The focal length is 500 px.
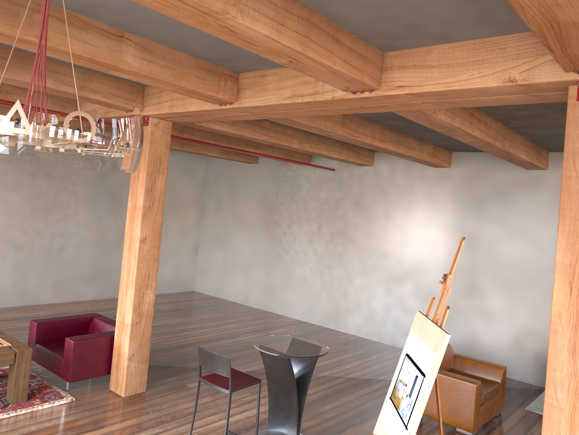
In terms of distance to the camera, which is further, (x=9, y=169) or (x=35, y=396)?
(x=9, y=169)

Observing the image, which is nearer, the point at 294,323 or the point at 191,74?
the point at 191,74

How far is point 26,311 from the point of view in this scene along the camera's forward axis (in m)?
8.72

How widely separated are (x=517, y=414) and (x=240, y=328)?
4636mm

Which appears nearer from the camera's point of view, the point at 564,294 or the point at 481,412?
the point at 564,294

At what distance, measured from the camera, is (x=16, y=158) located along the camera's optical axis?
2222mm

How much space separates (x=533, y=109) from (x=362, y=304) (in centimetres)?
528

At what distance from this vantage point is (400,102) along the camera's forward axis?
372 cm

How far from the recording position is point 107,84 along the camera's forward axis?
5.12m

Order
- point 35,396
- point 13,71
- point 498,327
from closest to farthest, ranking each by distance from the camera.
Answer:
1. point 13,71
2. point 35,396
3. point 498,327

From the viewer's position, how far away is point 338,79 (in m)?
3.40

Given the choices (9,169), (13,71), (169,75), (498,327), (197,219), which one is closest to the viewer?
(169,75)

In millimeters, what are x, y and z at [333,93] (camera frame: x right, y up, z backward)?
(335, 768, -3833)

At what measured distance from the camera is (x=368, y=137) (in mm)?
6262

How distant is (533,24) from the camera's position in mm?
2193

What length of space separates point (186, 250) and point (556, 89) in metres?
9.98

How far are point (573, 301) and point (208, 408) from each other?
3.96 metres

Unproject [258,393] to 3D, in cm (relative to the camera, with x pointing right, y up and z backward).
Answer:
(-27, -172, -435)

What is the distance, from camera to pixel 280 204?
10.6 meters

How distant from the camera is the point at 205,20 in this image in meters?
2.52

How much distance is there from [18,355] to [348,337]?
18.2ft

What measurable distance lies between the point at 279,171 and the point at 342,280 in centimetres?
273

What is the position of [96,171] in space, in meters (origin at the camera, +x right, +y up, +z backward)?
(-3.87, 0.45, -10.07)
